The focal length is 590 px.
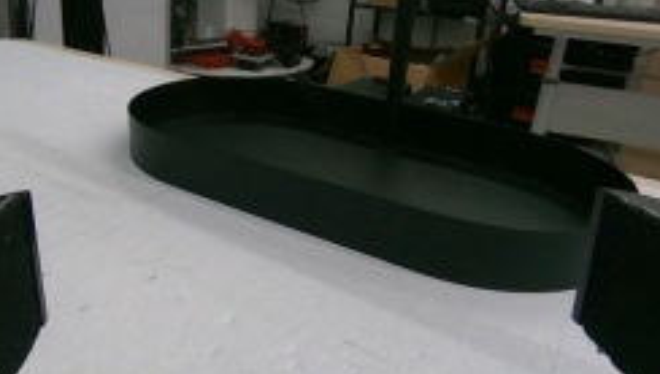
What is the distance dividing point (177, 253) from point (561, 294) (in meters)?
0.165

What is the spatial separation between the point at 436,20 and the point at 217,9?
1223 mm

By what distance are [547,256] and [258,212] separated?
133mm

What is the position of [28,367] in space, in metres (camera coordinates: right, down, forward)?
(-0.097, 0.058, 0.178)

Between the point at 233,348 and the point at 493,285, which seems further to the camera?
the point at 493,285

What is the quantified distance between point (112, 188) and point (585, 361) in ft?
0.773

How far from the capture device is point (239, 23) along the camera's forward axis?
3428 millimetres

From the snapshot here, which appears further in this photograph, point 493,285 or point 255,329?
point 493,285

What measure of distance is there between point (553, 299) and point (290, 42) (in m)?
3.548

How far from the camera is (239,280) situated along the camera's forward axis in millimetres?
241

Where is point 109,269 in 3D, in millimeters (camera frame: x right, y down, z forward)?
(-93, 35, 237)

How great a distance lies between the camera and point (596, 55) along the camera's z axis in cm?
223.7

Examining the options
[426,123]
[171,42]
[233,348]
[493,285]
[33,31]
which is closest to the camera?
[233,348]

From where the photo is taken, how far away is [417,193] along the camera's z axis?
0.347 m

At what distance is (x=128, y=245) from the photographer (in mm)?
256

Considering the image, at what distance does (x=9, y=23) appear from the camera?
224.2cm

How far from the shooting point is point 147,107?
1.279ft

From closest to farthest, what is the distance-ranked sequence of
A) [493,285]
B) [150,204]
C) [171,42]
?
[493,285]
[150,204]
[171,42]

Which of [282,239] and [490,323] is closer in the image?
[490,323]

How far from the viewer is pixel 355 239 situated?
27.7 cm

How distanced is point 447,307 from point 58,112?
333 millimetres

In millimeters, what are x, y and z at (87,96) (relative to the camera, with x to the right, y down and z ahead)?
(-207, -78, 479)

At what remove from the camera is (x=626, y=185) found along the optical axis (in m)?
0.323
